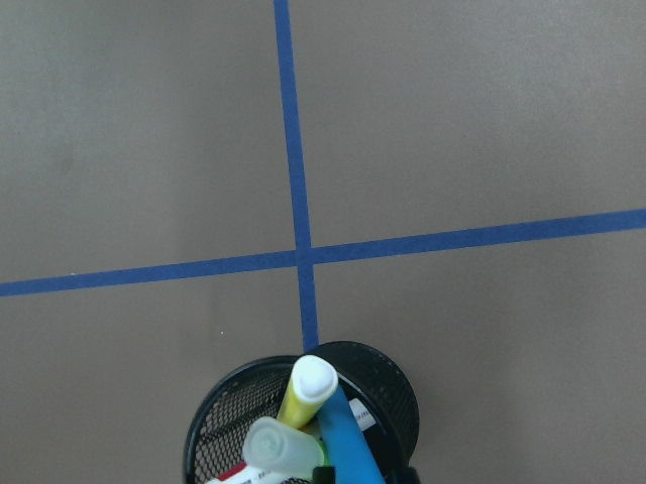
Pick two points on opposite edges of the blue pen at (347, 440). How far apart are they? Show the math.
Real span ≈ 1.3 cm
Endpoints: (327, 450), (362, 434)
Span in pixels = √((362 − 327)² + (450 − 434)²) = 38 px
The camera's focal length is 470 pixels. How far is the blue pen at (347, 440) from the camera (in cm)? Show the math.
Depth = focal length × real span ÷ span in pixels = 470 × 1.3 ÷ 38 = 16.1 cm
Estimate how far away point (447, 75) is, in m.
0.269
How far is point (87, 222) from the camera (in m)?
0.329
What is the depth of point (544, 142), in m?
0.252
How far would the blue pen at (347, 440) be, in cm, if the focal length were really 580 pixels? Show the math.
Depth = focal length × real span ÷ span in pixels = 580 × 1.3 ÷ 38 = 19.8 cm
